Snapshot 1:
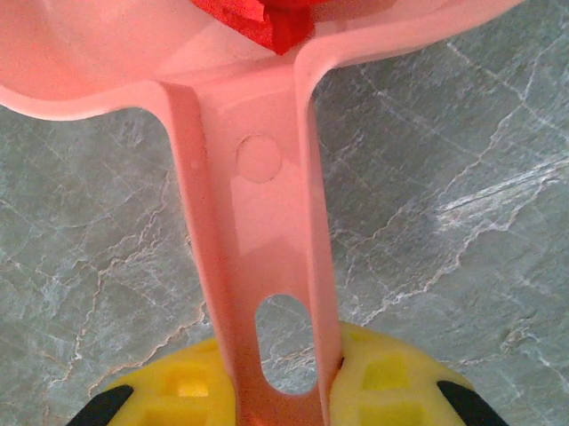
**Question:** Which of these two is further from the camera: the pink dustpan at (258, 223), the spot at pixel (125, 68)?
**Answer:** spot at pixel (125, 68)

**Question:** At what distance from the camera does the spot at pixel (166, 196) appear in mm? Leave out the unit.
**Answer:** 117

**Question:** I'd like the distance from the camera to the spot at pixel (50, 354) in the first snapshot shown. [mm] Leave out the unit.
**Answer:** 157

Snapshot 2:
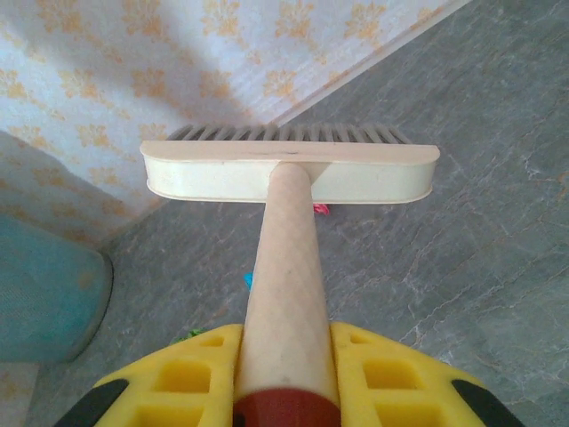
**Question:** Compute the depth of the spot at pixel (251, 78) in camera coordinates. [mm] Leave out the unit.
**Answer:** 507

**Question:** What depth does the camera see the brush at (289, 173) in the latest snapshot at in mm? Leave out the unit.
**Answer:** 156

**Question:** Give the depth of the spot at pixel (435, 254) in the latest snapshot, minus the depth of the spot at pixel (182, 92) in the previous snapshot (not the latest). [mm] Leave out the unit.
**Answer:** 255

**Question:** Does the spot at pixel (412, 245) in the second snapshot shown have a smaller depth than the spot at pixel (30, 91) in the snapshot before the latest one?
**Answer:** no

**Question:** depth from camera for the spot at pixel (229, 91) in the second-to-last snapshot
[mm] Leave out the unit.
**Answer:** 66

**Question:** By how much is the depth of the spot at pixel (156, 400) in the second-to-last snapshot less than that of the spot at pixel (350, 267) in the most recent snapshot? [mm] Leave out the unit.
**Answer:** 304

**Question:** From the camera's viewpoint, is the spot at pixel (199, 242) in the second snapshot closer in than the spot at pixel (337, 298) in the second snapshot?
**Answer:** no

